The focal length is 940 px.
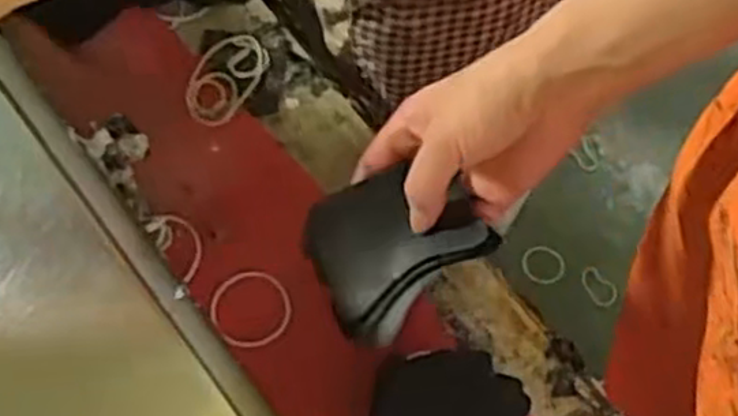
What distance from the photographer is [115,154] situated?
0.47 metres

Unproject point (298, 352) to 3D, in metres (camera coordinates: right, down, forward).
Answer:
(-0.042, 0.085, 0.558)

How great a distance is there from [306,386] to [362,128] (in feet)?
0.54

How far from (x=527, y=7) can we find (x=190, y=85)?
217 millimetres

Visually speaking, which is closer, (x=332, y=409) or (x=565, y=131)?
(x=565, y=131)

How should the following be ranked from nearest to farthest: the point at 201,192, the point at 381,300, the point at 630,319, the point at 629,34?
the point at 629,34 < the point at 381,300 < the point at 201,192 < the point at 630,319

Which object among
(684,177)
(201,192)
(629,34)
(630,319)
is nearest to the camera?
(629,34)

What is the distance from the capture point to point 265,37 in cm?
62.3

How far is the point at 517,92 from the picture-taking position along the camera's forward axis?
43.8 centimetres

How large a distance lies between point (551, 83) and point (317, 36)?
0.26 m

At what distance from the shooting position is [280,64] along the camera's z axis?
614 mm

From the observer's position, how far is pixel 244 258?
56.9 cm

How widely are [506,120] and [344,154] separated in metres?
0.17

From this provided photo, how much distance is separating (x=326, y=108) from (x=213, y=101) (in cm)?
7.2

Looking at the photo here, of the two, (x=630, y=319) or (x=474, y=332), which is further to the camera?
(x=630, y=319)

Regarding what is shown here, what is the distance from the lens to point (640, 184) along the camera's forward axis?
1315 mm

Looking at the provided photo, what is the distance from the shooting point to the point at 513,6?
584 mm

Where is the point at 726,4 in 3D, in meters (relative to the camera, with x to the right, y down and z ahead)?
(0.158, -0.090, 0.409)

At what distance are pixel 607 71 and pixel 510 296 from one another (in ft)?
0.56

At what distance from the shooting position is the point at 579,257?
1294 millimetres

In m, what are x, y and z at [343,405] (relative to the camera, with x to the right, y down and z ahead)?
(-0.015, 0.116, 0.550)

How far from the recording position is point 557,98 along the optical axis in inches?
17.38
